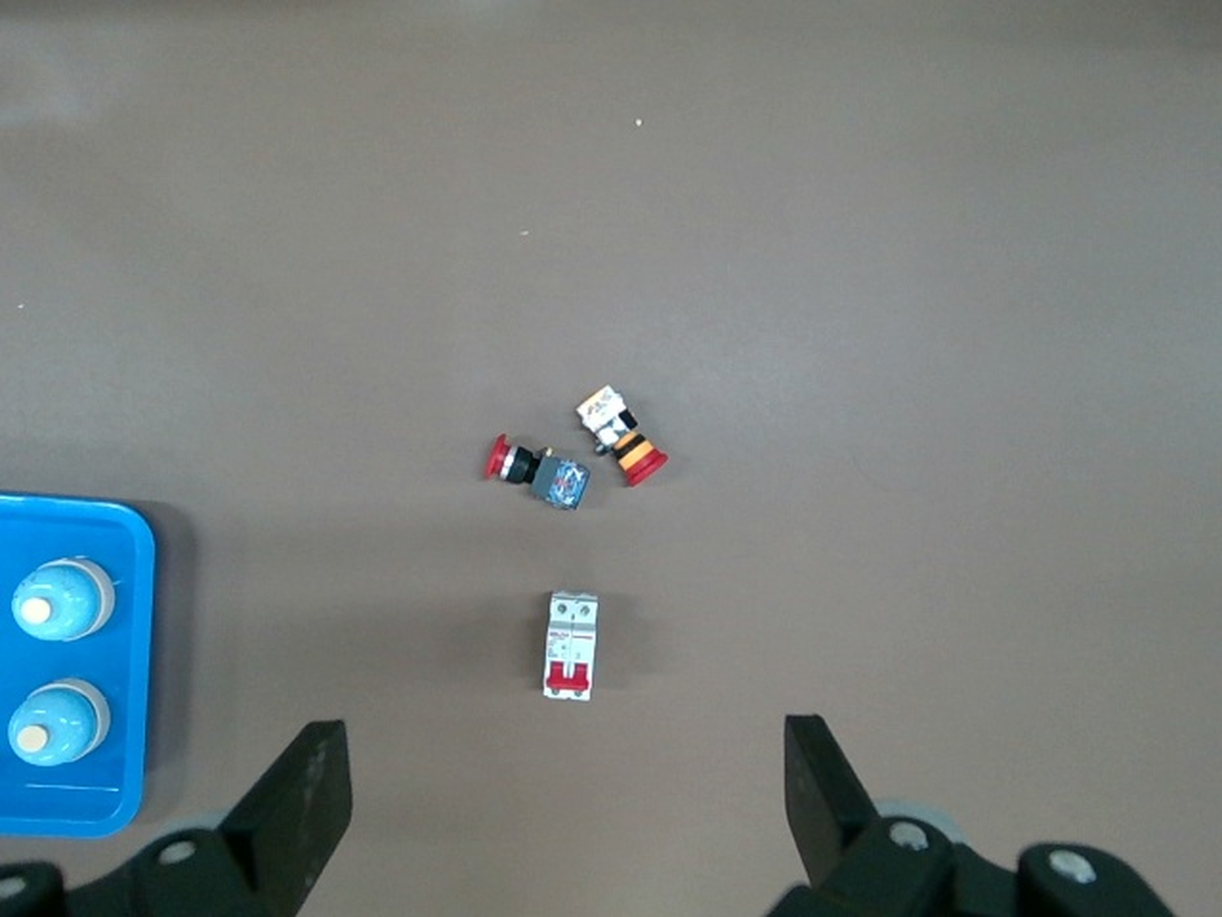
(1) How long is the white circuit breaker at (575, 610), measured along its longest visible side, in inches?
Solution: 3.0 in
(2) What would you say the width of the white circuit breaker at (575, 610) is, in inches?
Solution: 1.4 in
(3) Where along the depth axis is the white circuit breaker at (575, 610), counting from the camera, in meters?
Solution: 0.564 m
